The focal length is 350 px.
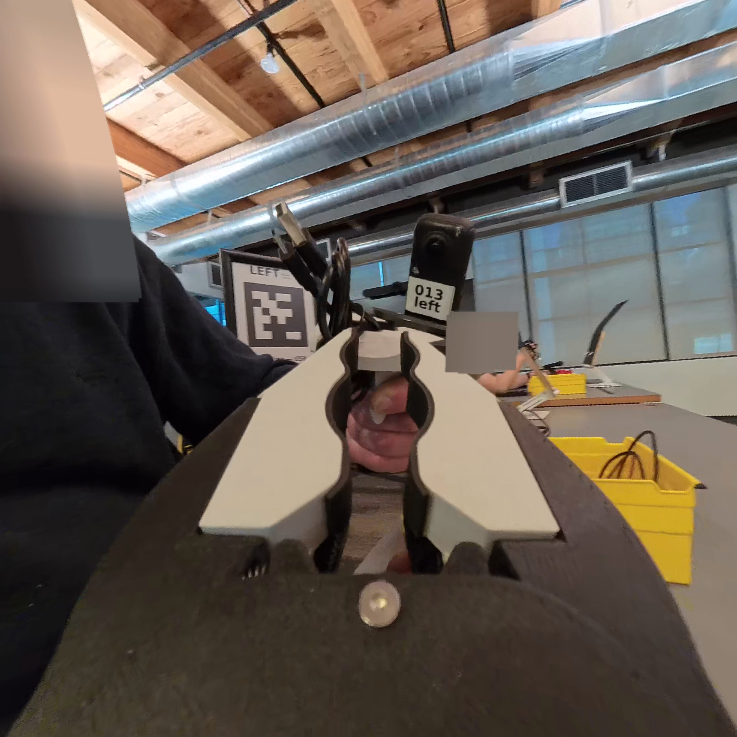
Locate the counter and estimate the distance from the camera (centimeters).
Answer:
(732, 623), 27.4 centimeters

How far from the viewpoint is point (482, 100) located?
2.48 metres

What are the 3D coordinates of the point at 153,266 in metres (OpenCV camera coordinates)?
(-0.236, -0.112, 0.385)

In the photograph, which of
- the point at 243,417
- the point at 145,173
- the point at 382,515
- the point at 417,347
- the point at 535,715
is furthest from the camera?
the point at 145,173

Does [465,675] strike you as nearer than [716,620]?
Yes

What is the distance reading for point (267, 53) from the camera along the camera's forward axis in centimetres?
248.7

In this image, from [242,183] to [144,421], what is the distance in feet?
11.84

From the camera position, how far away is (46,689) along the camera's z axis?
0.05 metres

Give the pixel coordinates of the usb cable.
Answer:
(335, 293)

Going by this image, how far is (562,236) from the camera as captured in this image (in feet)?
15.30

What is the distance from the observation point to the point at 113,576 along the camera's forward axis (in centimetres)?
5.7

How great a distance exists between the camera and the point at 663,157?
3731mm

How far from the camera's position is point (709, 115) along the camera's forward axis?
313.8 centimetres

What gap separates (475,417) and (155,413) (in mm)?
330

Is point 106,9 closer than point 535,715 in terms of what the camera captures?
No

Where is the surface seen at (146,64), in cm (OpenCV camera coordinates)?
(-154.9, -212.5, 245.0)

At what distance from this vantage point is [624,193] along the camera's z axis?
369.9 centimetres

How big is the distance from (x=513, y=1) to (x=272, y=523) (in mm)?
3706
